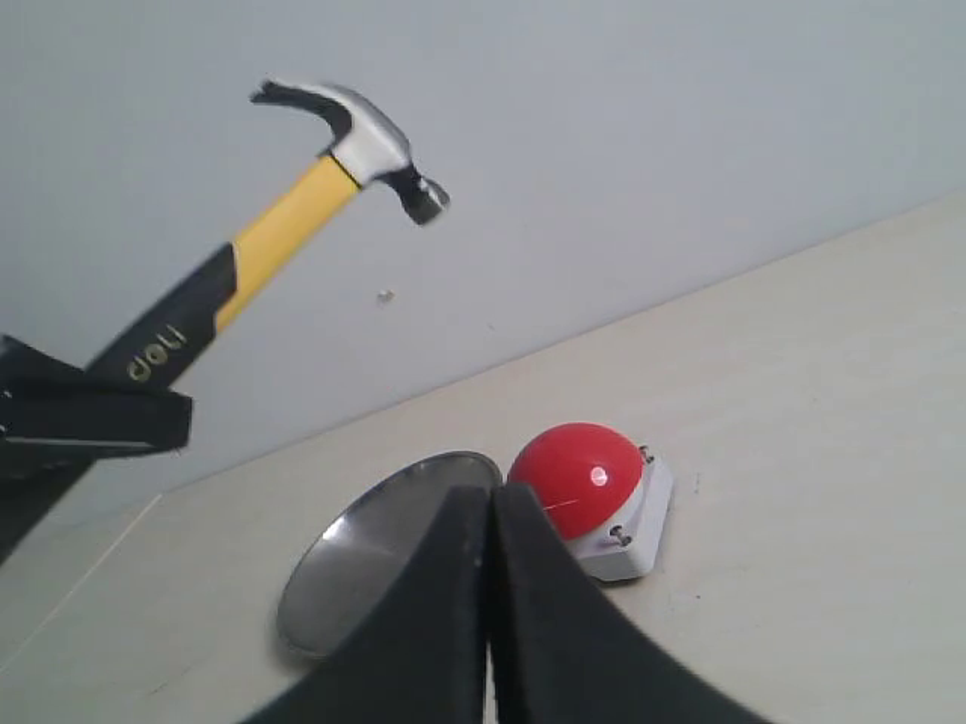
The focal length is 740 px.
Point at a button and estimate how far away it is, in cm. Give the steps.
Pixel: (578, 474)
Opposite edges: (551, 427), (657, 555)
Size in pixels = √((657 - 551)² + (555 - 427)²) = 166 px
Physical size ≈ 9.4 cm
Depth = focal length · physical size / size in pixels = 740 · 9.4 / 166 = 41.9 cm
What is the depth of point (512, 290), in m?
0.72
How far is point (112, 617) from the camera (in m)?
0.79
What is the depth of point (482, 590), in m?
0.09
